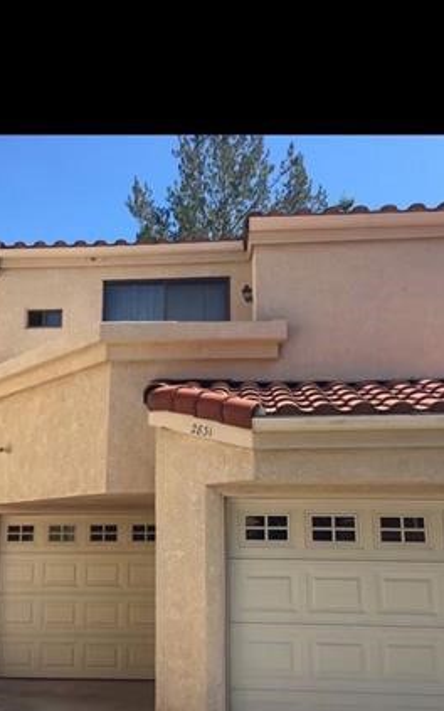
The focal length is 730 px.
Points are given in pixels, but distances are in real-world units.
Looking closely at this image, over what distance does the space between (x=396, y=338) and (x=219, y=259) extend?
3.65 metres

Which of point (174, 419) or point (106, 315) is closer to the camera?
point (174, 419)

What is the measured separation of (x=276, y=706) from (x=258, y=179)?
2545 centimetres

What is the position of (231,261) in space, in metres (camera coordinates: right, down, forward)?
(0.16, -1.70, 13.41)

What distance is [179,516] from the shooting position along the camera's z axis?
8989 millimetres

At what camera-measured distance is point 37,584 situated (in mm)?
12770

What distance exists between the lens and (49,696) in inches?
441

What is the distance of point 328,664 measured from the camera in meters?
8.71

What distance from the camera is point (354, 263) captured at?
11835 mm

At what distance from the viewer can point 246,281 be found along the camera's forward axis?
13.3m

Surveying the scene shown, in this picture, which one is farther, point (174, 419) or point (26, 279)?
point (26, 279)

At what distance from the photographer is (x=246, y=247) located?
41.0ft

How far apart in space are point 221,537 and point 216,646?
1.27 m

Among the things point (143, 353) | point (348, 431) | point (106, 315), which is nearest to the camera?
point (348, 431)

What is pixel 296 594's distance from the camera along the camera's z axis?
889cm

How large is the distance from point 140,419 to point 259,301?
2.82 meters

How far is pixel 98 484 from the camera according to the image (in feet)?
33.8

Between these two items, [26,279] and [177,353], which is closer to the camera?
[177,353]

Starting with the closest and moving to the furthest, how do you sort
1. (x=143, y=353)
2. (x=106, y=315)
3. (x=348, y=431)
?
1. (x=348, y=431)
2. (x=143, y=353)
3. (x=106, y=315)

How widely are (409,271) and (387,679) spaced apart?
20.1 feet

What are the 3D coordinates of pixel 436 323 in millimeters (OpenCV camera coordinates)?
(3302, -486, 11564)

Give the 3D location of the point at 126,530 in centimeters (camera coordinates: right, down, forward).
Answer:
(-172, 317, 1307)

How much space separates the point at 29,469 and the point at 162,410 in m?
3.74
